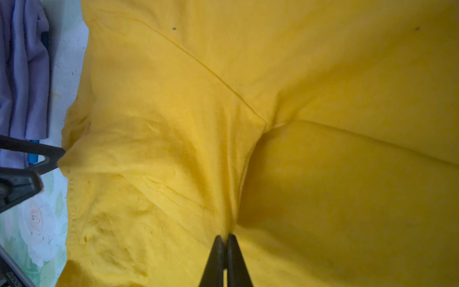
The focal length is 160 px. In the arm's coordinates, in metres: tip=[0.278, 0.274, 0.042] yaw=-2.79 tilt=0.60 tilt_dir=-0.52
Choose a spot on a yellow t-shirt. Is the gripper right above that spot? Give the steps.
Yellow t-shirt: pixel (265, 121)
Where the gripper would land: (234, 227)
Gap right in the image ≈ 0.021 m
Gap up in the image ≈ 0.069 m
Image right, in the arm's axes = (cos(yaw), sin(yaw)) = (cos(-2.79), sin(-2.79)) = (-0.939, -0.344)
Image up, in the arm's axes = (-sin(yaw), cos(yaw)) = (0.344, -0.939)
Move = gap right × image right + gap up × image up = 0.021 × (-0.939, -0.344) + 0.069 × (0.344, -0.939) = (0.004, -0.072) m
Target = tip + move = (0.278, 0.274) + (0.004, -0.072) = (0.282, 0.202) m
Distance to move = √(0.004² + (-0.072)²) = 0.072 m
Lined up (within 0.02 m)? 0.072 ≥ 0.02, so no
